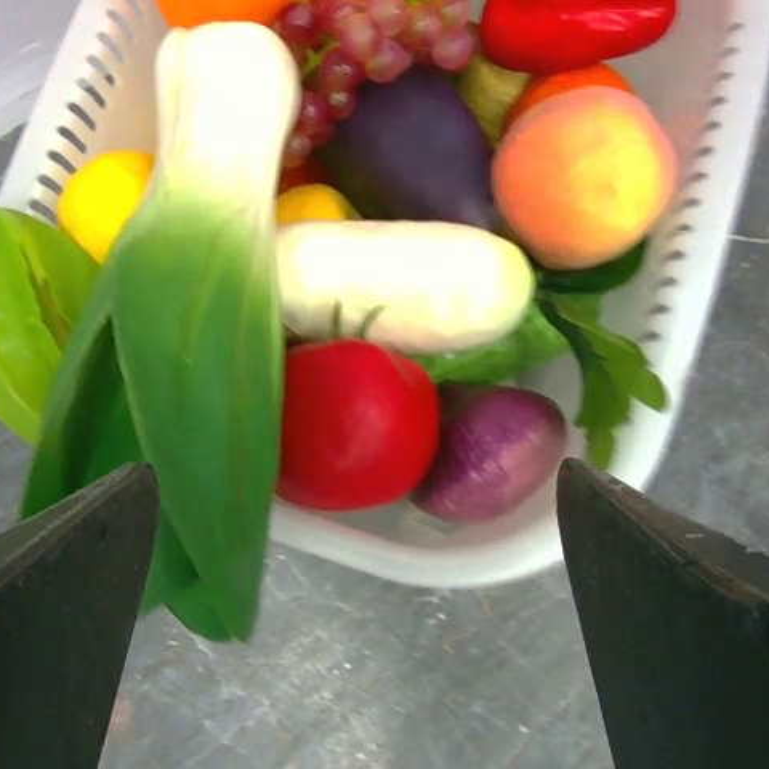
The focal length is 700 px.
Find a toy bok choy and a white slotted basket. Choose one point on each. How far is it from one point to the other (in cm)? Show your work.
Toy bok choy: pixel (202, 305), depth ≈ 21.3 cm
White slotted basket: pixel (707, 209), depth ≈ 27.4 cm
Gap in the image plane ≈ 19.2 cm
Depth gap = 27.4 - 21.3 = 6.1 cm
Distance = √(gap in the image plane² + depth gap²) = √(19.2² + 6.1²) = 20.1 cm
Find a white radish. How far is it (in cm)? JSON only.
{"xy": [402, 285], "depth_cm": 28.1}
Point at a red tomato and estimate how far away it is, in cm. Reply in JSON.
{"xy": [354, 420], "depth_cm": 25.7}
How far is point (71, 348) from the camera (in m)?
0.21
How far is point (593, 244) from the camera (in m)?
0.29
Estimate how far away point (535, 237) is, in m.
0.29
